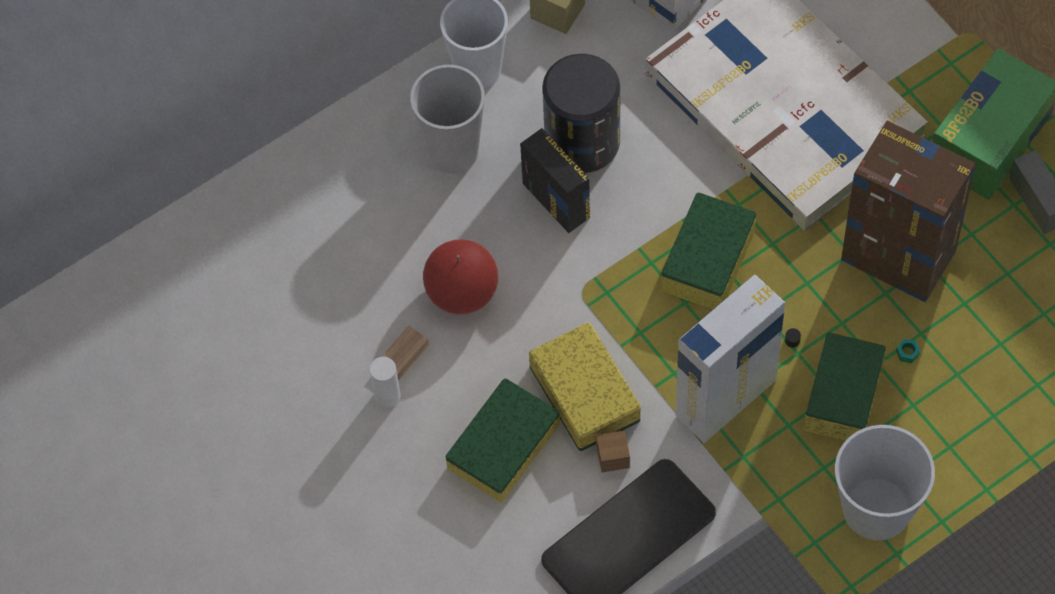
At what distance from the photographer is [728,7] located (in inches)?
112.66

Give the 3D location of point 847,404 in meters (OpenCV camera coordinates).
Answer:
(0.295, 0.099, 2.651)

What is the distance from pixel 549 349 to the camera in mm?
2694

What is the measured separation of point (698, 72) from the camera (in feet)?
9.281

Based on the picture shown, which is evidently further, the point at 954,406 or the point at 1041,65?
the point at 1041,65

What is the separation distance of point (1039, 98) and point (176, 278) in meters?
0.848

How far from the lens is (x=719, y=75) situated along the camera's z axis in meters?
2.827

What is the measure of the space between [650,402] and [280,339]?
1.175 feet

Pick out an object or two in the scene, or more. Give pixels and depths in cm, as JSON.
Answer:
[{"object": "cap", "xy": [792, 337], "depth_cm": 271.4}, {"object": "can", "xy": [583, 109], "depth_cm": 272.0}]

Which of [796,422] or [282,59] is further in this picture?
[282,59]

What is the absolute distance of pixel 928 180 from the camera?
2.602 m

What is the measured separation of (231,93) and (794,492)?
2.288 feet

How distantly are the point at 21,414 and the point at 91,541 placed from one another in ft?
0.492

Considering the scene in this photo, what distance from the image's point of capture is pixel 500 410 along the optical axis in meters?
2.673

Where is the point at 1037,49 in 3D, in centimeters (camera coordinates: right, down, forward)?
(56.6, -27.4, 319.7)

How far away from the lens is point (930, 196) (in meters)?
2.594

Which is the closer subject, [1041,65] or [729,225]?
[729,225]

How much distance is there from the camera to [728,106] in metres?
2.810
